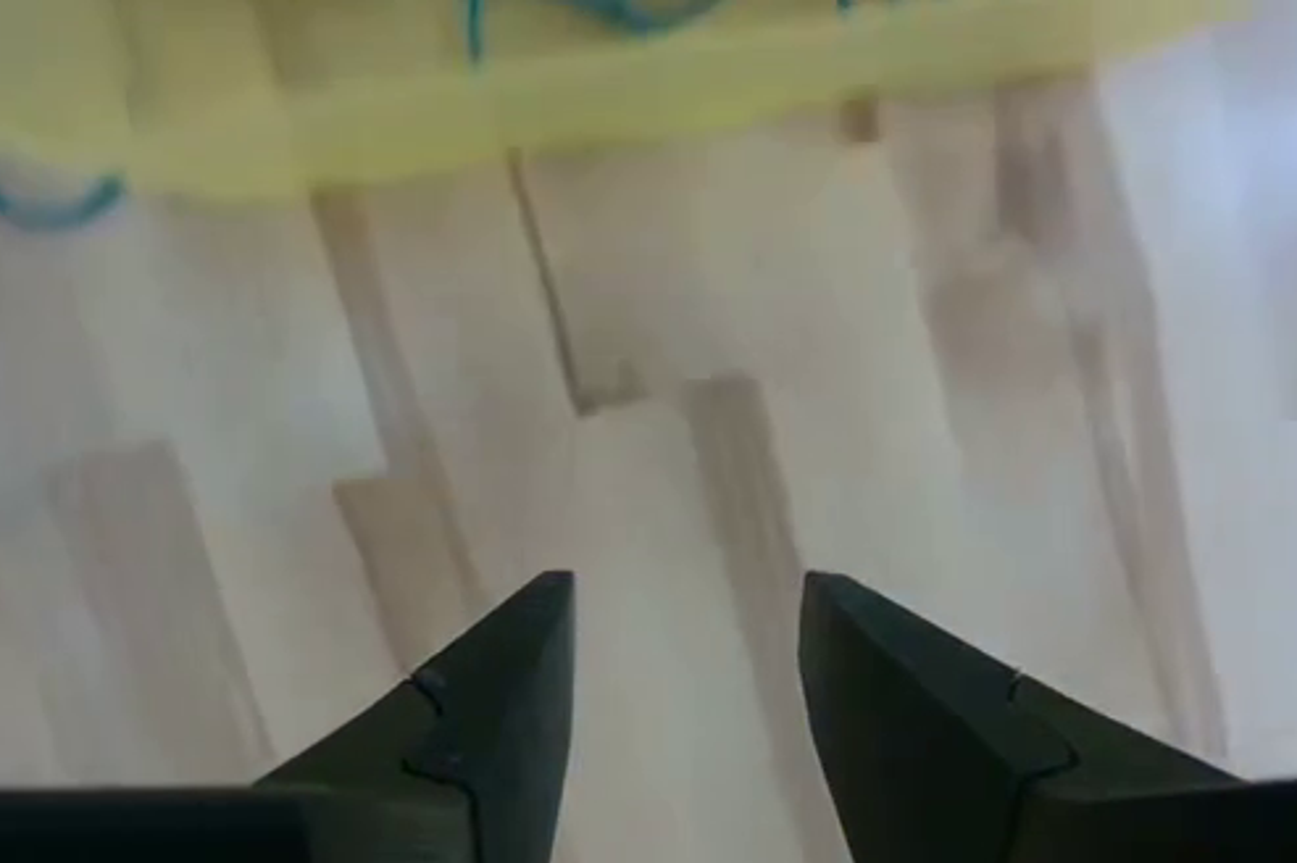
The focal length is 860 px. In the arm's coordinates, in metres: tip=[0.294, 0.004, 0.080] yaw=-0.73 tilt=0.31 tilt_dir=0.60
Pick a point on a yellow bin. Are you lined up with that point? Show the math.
Yellow bin: at (209, 96)
Spot straight below the gripper: (637, 530)
Offset right in the image ≈ -0.092 m
Offset up in the image ≈ 0.094 m
Image right, in the arm's axes = (cos(yaw), sin(yaw)) = (cos(-0.73), sin(-0.73)) = (0.745, -0.667)
Image up, in the arm's axes = (-sin(yaw), cos(yaw)) = (0.667, 0.745)
Move = offset right * image right + offset up * image up = -0.092 * (0.745, -0.667) + 0.094 * (0.667, 0.745) = (-0.006, 0.131) m
Goal = tip + move = (0.294, 0.004) + (-0.006, 0.131) = (0.288, 0.135) m
Length of the move = sqrt((-0.006)^2 + 0.131^2) = 0.131 m
Lined up (within 0.02 m)? 0.131 >= 0.02, so no
